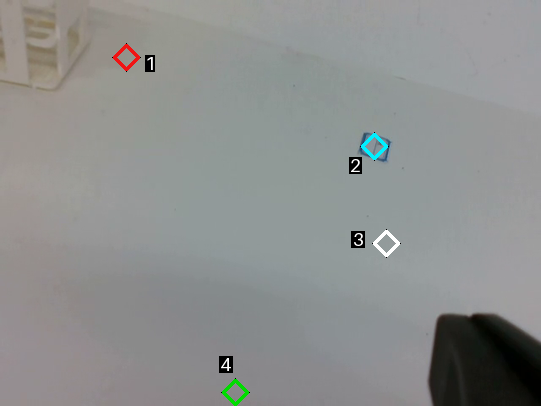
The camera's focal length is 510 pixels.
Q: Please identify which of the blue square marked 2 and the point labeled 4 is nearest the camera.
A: point labeled 4
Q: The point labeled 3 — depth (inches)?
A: 12.5
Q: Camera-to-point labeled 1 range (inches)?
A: 15.6
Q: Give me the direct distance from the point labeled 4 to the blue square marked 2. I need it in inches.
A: 9.0
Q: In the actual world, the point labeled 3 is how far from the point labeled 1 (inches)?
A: 9.6
